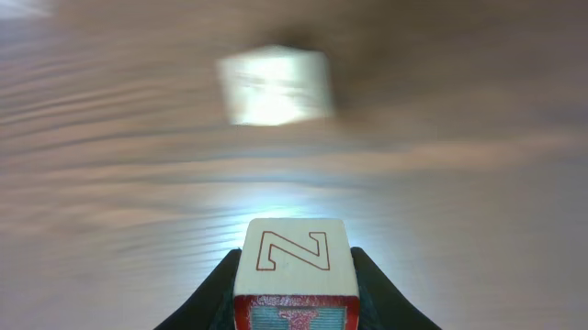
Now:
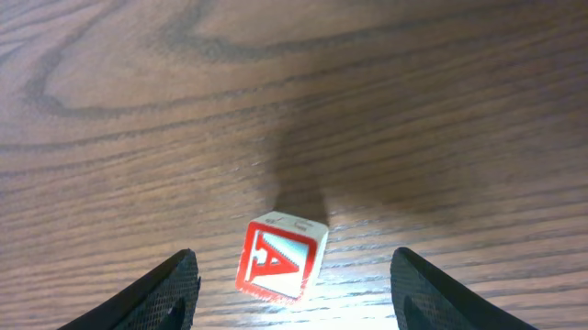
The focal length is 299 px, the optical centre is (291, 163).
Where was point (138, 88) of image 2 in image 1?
out of view
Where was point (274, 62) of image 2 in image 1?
out of view
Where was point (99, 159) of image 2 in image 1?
out of view
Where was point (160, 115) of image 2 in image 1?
out of view
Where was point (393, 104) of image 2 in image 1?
out of view
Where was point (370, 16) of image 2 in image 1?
out of view
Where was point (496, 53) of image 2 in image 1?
out of view
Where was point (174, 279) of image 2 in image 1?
on the gripper
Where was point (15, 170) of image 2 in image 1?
out of view
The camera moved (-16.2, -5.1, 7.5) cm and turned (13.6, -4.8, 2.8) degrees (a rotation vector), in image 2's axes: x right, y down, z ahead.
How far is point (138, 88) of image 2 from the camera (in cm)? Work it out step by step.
In image 1: out of view, so can't triangulate
Estimated depth ≈ 17.7 cm
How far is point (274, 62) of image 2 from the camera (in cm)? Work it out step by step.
In image 1: out of view, so can't triangulate
Estimated depth ≈ 15.5 cm
